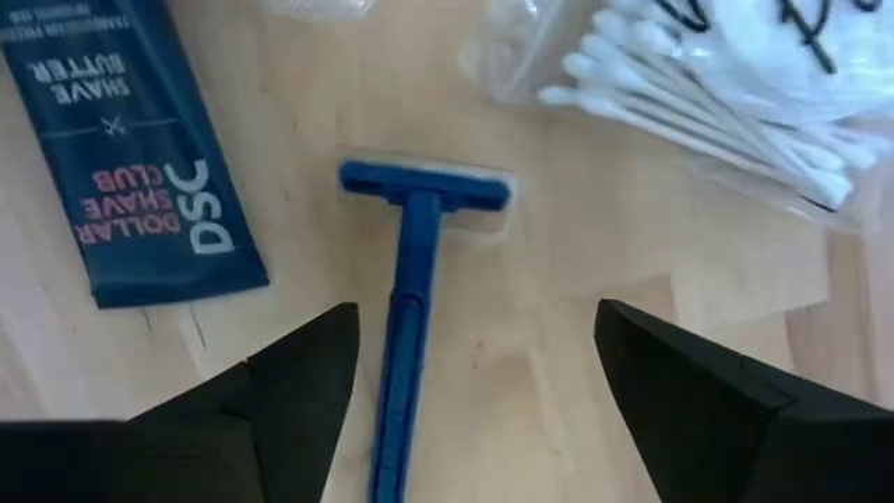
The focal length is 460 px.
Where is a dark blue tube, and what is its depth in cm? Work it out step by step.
Pixel: (140, 154)
Edge pixels: (52, 172), (207, 115)
Span in pixels = sqrt((207 - 52)^2 + (172 - 115)^2) = 165 px
Actual span ≈ 3.6 cm
Distance from the camera = focal length * actual span / span in pixels = 460 * 3.6 / 165 = 10.0 cm
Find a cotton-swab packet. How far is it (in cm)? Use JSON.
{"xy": [713, 97], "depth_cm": 10.2}
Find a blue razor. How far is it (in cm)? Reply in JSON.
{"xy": [405, 308], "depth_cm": 11.3}
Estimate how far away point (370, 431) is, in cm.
13.0
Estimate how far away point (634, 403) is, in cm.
9.7
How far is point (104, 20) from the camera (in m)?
0.090
